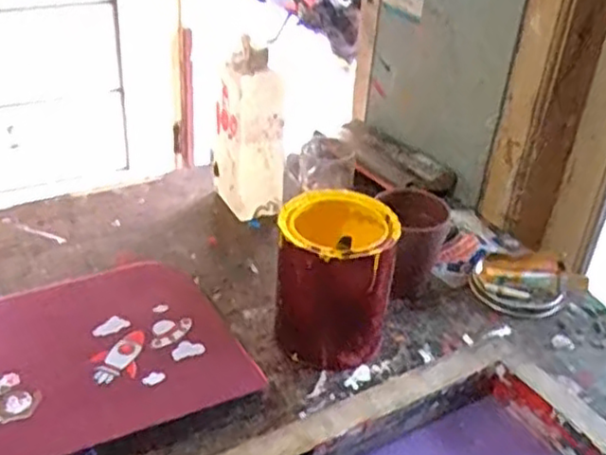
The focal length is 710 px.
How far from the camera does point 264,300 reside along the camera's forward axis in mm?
757

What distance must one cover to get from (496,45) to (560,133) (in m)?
0.127

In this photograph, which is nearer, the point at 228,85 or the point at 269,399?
the point at 269,399

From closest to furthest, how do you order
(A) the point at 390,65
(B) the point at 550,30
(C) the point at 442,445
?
(C) the point at 442,445
(B) the point at 550,30
(A) the point at 390,65

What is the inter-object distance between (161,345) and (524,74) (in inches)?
19.89

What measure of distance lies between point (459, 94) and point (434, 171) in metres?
0.104

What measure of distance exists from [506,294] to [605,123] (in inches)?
9.27

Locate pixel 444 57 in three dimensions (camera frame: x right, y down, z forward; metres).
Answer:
(0.185, -0.223, 0.932)

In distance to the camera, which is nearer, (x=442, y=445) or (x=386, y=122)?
(x=442, y=445)

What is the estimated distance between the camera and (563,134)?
848mm

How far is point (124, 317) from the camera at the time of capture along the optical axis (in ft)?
2.217

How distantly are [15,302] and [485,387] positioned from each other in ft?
1.470

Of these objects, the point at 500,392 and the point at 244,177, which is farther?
the point at 244,177

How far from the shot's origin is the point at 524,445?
626mm

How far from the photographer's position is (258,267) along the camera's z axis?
802mm

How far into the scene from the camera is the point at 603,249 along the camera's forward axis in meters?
2.185

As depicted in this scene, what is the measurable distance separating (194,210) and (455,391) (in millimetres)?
424

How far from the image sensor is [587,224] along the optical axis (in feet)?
2.860

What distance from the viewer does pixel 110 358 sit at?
629 millimetres

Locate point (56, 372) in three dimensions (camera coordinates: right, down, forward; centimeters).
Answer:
(-21.5, 12.6, 61.0)

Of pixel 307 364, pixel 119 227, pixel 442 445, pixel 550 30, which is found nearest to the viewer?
pixel 442 445

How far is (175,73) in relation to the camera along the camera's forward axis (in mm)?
1890

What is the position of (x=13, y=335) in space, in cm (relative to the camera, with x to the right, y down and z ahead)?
(-26.4, 9.8, 63.8)
